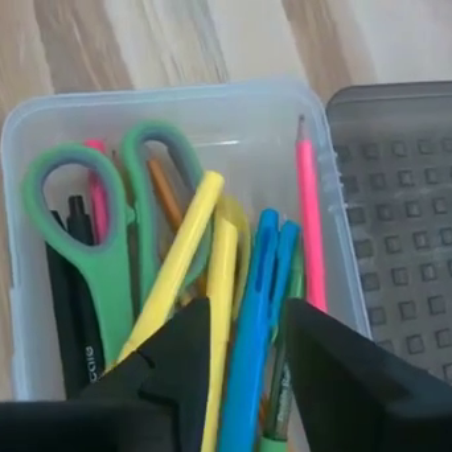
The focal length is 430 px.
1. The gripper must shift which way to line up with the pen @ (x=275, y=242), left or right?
Right, no doubt.
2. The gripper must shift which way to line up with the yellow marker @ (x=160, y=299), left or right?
Left, no doubt.
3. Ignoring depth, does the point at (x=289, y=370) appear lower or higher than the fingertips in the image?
In the image, the point at (x=289, y=370) appears lower than the fingertips.
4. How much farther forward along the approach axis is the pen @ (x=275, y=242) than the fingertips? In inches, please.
It's 3.0 inches.
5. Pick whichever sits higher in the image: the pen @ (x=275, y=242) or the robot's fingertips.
In the image, the pen @ (x=275, y=242) appears higher than the robot's fingertips.
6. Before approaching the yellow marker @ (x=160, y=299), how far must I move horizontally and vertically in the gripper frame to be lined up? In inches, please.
Move 1.1 inches to the left and 0.9 inches down.
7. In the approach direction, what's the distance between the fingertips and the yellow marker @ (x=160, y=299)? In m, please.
0.051 metres ahead.
